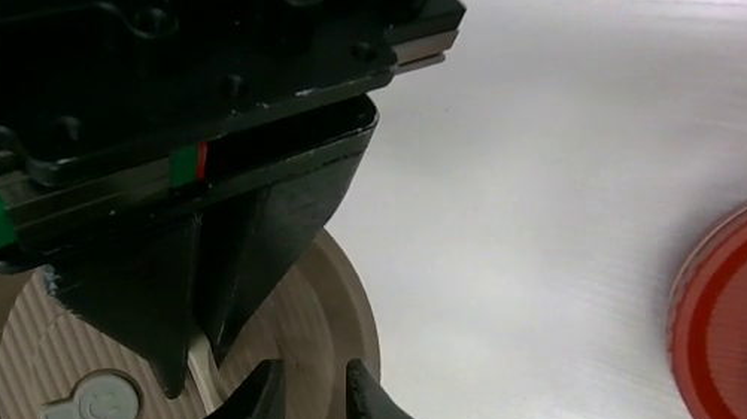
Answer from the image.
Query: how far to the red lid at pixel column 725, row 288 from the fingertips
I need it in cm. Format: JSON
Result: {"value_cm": 15.9}
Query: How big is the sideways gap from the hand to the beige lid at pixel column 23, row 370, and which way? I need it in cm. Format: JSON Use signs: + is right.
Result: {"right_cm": -7.4}
